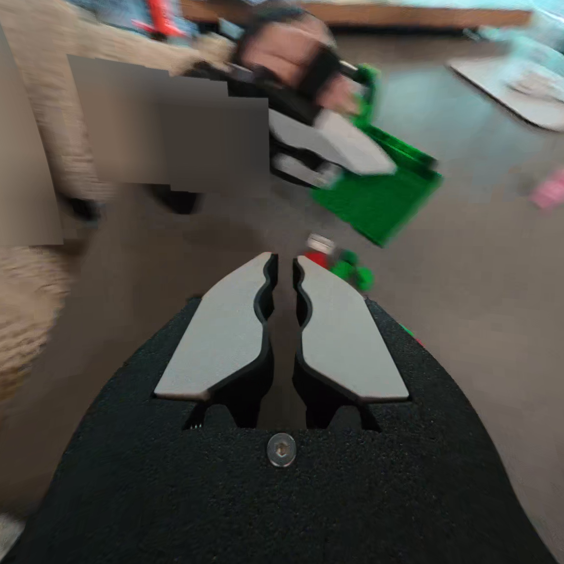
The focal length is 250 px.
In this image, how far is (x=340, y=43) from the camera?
489mm

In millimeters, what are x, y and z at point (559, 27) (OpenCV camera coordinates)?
(2146, -1967, 1870)

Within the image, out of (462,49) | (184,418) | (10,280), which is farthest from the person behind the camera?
(462,49)

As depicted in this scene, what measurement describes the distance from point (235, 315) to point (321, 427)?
10.6 centimetres

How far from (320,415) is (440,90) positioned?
0.509 m

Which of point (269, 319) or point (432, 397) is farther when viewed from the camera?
point (269, 319)

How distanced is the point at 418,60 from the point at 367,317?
0.599 m

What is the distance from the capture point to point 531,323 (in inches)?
7.38

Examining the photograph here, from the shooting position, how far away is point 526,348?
6.99 inches

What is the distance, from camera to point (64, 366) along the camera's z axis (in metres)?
0.167

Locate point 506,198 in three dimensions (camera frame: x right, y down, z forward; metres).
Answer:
(0.238, -0.089, 0.261)

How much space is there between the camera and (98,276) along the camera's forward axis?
0.666 feet

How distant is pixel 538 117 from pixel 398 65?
9.38 inches

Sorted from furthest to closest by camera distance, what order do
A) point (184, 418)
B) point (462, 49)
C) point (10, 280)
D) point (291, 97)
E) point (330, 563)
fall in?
point (462, 49) > point (10, 280) > point (291, 97) > point (184, 418) > point (330, 563)

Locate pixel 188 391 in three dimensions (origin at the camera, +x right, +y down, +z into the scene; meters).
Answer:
(-0.024, 0.028, 0.064)

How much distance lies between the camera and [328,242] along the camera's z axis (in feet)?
0.707

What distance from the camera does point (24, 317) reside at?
202 mm

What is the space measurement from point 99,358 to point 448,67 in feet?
2.190

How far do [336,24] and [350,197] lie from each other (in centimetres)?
56.9

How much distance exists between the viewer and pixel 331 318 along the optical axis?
86 mm

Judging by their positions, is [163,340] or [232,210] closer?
[163,340]

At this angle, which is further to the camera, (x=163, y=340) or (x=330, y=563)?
(x=163, y=340)

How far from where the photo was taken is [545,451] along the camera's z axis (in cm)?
14.6
